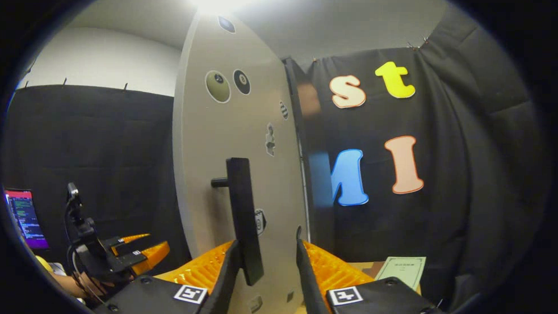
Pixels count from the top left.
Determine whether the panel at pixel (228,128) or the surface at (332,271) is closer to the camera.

the surface at (332,271)

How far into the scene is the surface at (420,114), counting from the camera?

63.6 cm

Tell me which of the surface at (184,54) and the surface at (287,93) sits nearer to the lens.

the surface at (184,54)

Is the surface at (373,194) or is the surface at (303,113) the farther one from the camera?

the surface at (373,194)

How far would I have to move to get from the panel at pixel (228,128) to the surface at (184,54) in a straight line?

11.2 cm

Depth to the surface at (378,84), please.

75.2 cm

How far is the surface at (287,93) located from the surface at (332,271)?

41.9 cm

